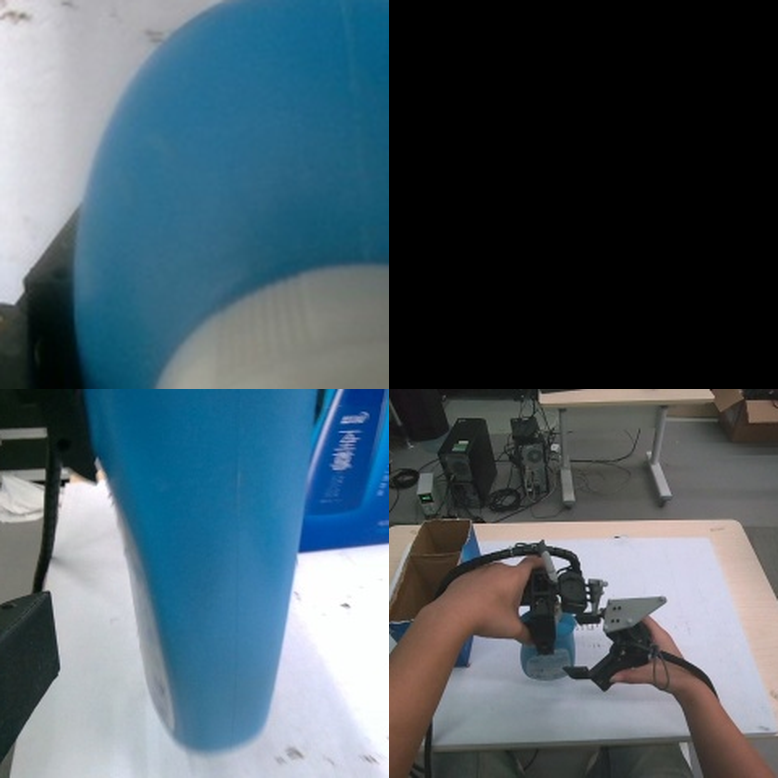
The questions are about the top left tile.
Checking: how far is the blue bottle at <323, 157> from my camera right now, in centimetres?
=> 7.6 centimetres
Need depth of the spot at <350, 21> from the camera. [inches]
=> 3.2 inches
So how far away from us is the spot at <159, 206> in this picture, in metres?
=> 0.081 metres
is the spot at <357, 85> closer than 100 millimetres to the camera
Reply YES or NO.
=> YES
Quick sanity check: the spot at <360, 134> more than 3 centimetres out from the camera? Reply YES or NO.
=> YES
